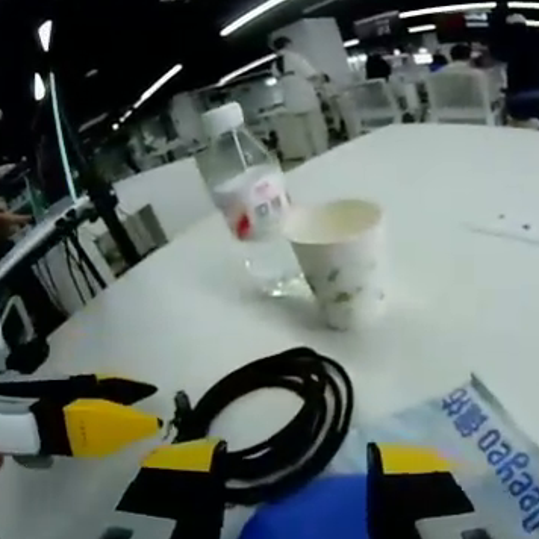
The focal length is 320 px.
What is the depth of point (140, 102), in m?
3.93
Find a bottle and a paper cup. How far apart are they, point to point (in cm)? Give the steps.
Bottle: at (243, 174), depth ≈ 23.5 cm
Paper cup: at (339, 273), depth ≈ 20.0 cm
Gap in the image plane ≈ 10.6 cm
Depth gap = 23.5 - 20.0 = 3.5 cm
Distance = √(gap in the image plane² + depth gap²) = √(10.6² + 3.5²) = 11.2 cm
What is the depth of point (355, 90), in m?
2.44
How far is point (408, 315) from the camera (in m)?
0.23
